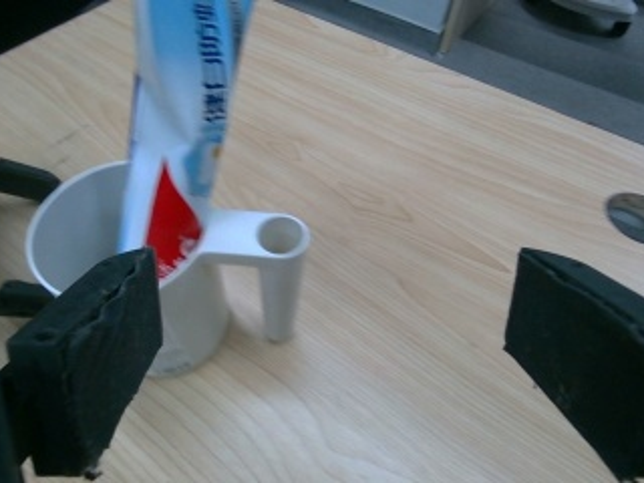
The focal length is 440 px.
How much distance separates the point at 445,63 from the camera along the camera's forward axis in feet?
4.838

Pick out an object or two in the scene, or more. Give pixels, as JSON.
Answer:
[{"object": "cup", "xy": [97, 250]}]

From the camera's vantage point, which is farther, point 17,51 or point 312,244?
point 17,51

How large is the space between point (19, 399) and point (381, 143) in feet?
1.085

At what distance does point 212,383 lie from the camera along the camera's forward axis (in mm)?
238

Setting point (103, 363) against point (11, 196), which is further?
point (11, 196)

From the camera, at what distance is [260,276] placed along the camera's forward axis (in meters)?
0.195

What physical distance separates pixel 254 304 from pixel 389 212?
11.9cm

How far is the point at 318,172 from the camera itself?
0.337m

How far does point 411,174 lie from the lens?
34.2 centimetres

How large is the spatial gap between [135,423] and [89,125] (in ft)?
0.826

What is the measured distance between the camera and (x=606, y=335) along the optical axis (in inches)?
2.77

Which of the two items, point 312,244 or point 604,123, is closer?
point 312,244

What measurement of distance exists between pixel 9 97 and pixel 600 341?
18.07 inches

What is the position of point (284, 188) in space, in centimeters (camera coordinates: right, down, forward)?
(-2.8, -4.0, 32.6)

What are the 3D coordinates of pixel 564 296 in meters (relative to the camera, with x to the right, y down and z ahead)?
(0.042, 0.010, 0.079)

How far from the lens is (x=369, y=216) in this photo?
316 millimetres

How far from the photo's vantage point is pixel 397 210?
0.321 meters
